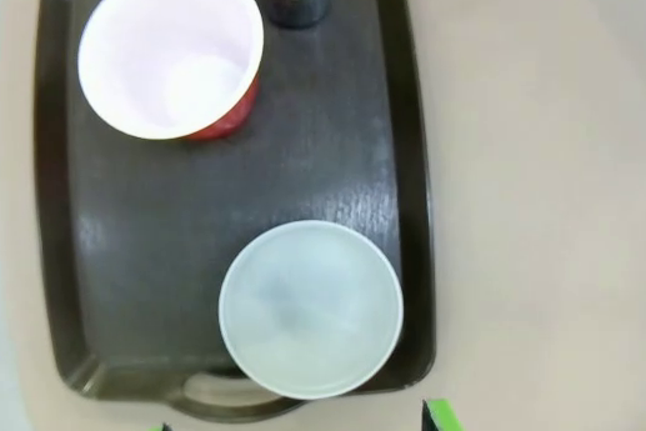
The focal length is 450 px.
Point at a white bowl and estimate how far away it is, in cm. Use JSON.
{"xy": [310, 310], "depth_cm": 32.8}
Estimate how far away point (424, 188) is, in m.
0.313
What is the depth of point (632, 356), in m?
0.361
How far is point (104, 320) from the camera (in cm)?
33.1
